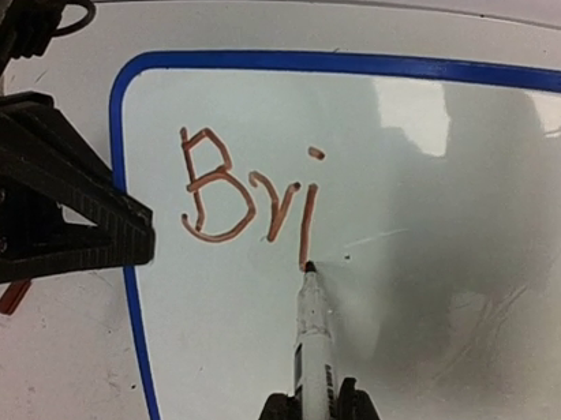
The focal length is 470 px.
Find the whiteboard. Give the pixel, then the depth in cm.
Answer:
(502, 258), 12.9 cm

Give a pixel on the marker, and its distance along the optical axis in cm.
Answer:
(313, 340), 11.8 cm

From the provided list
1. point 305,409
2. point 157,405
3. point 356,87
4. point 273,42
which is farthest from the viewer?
point 273,42

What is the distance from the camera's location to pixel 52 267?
175mm

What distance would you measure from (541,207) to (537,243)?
11mm

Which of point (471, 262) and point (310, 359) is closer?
point (310, 359)

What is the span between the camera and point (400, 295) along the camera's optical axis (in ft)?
0.478

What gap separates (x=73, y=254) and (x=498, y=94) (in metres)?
0.160

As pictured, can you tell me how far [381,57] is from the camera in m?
0.125

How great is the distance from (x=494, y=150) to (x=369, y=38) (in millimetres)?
394

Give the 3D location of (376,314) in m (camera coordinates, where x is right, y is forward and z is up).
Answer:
(0.031, 0.151, -0.035)

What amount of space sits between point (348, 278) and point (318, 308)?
18 mm

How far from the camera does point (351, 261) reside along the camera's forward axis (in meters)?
0.149

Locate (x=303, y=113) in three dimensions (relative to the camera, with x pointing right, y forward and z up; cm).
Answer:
(0.7, 13.8, 2.9)

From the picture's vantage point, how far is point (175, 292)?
0.179m

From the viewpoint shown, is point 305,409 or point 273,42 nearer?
point 305,409

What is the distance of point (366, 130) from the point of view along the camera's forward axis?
133 mm

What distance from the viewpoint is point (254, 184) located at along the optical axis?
15.2cm

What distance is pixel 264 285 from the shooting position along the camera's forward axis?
0.535ft
